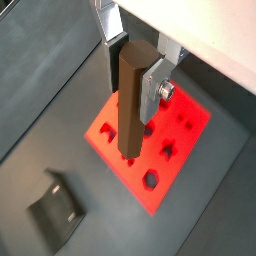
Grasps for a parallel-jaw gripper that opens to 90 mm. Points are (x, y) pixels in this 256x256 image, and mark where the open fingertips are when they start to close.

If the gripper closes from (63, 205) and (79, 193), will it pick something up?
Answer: Yes

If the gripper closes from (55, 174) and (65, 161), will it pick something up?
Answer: No

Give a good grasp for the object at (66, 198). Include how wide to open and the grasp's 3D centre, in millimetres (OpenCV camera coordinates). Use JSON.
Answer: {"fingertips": [[60, 198], [76, 188]], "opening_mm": 47, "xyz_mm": [-149, 131, 410]}

